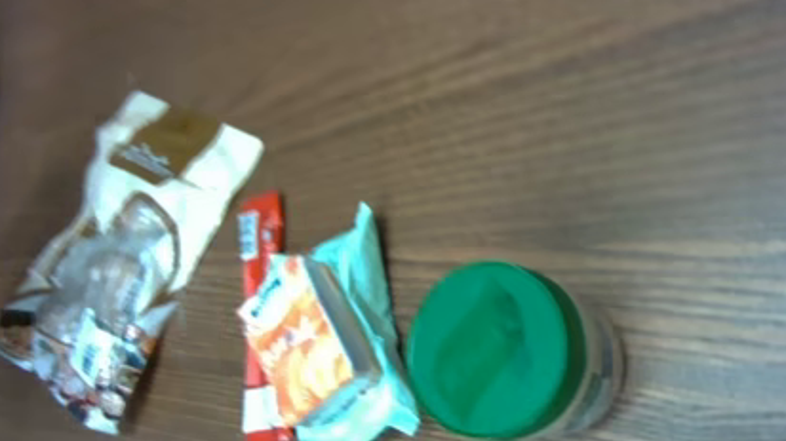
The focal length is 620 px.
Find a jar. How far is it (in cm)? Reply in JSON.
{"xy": [514, 350], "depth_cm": 22.0}
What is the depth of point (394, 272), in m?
0.348
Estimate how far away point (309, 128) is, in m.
0.396
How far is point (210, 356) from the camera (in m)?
0.405
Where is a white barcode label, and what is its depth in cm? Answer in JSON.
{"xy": [248, 219], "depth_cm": 39.7}
